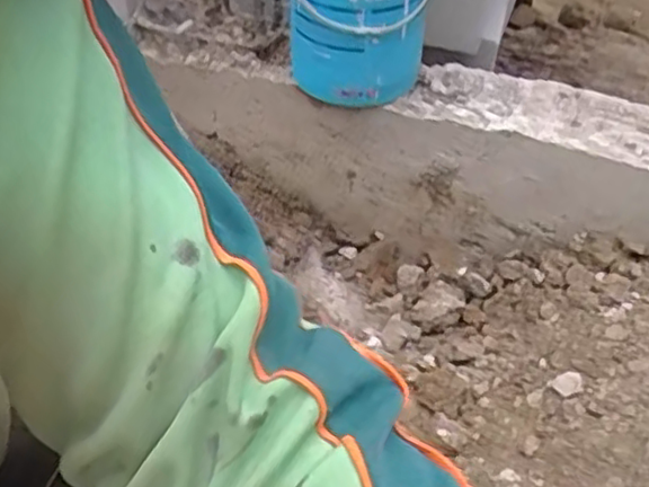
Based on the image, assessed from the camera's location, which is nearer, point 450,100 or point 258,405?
point 258,405

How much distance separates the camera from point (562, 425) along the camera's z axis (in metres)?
0.802

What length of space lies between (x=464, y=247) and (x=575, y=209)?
6.34 inches

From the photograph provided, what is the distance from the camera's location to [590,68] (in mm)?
1379

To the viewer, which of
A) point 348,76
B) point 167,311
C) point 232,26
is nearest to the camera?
point 167,311

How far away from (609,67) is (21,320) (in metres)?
1.292

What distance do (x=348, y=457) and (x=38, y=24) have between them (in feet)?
0.501

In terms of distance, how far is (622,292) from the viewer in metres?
0.900

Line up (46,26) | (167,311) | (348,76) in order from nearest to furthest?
(46,26) → (167,311) → (348,76)

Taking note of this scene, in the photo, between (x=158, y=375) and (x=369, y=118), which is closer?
(x=158, y=375)

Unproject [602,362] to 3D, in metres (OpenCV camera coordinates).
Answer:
(0.310, 0.132, 0.834)

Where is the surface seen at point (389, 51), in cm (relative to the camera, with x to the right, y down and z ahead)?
(7.7, -23.0, 87.6)

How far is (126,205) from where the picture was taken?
22.3cm

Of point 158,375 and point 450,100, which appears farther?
point 450,100

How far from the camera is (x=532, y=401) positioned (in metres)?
0.837

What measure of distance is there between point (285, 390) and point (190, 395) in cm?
2.9

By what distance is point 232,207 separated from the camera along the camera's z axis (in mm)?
255

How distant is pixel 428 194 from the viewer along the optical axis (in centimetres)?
98.8

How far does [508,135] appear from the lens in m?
0.903

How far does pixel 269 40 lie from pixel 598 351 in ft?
1.862

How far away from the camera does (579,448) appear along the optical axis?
0.781 meters

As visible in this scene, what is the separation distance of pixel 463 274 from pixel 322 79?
1.062ft

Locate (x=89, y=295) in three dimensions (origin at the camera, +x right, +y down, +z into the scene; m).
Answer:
(-0.069, 0.015, 0.215)
